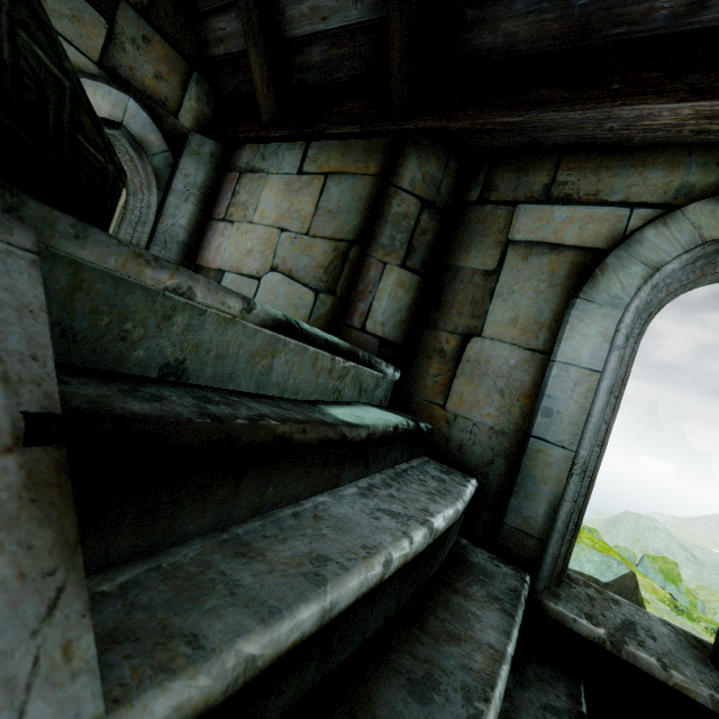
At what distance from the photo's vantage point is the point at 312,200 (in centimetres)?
264

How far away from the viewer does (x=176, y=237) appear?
3.06 meters

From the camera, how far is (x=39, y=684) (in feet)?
1.08

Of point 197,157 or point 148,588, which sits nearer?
point 148,588

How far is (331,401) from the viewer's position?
5.15 ft

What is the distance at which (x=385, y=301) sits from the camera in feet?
7.54

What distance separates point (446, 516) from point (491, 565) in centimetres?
61

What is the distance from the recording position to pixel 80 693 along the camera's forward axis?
1.14 feet

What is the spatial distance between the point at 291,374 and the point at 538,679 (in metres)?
1.57

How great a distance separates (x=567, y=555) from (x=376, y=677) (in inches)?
58.1

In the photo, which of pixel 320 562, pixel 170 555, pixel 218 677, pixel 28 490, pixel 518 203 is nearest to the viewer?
pixel 28 490

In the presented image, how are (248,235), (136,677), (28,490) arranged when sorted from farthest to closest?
(248,235) > (136,677) > (28,490)

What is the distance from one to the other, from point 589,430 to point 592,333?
0.50 meters

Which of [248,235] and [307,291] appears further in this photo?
[248,235]

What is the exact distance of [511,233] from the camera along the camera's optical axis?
2.17 metres

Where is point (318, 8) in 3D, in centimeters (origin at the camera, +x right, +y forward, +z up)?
(-27, 238, 233)

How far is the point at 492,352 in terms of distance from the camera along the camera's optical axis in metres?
2.11

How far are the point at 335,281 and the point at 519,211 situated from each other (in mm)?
1213

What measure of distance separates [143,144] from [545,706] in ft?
13.6

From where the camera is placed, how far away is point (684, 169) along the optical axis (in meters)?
1.82

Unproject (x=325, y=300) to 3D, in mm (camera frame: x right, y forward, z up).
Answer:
(-231, 2428, 398)

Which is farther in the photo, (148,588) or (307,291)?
(307,291)

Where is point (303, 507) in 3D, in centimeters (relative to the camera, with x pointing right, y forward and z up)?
(-16, 102, -42)
